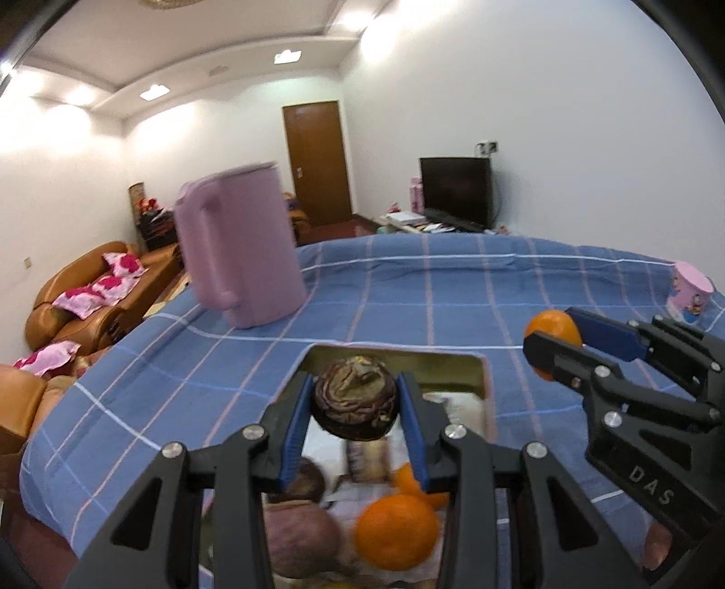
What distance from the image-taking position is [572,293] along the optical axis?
0.327 meters

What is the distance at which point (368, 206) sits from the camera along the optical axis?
381.7 cm

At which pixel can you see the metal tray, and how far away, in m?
(485, 376), 0.178 m

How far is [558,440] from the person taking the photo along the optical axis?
15.7 centimetres

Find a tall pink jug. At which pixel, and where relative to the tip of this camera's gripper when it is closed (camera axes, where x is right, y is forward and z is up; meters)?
(238, 245), offset (-0.143, 0.185, 0.114)

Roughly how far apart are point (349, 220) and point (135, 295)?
3453 mm

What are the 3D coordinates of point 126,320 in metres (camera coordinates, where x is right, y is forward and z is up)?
(-1.684, 1.532, -0.080)

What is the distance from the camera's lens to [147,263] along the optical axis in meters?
2.547

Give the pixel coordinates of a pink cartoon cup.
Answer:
(691, 292)

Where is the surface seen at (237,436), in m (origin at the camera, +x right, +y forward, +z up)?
(-0.036, 0.074, -0.039)

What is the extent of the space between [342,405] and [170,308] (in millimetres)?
408

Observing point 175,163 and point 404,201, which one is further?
point 175,163

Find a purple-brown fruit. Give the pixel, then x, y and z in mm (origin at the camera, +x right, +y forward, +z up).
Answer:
[302, 542], at (-25, 95, -110)

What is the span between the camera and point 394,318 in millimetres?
342

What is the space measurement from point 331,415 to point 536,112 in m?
1.640

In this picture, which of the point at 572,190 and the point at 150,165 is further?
the point at 150,165

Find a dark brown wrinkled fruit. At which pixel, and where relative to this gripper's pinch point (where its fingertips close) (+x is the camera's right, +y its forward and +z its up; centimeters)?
(356,399), offset (0.1, -2.7, 0.0)

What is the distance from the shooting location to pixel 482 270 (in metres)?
0.379

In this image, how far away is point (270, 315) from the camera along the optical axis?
1.212 ft

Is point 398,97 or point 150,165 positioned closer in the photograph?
point 398,97

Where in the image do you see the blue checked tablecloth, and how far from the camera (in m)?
[431,290], 0.383 m

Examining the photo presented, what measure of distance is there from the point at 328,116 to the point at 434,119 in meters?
2.547

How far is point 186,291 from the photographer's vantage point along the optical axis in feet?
1.453
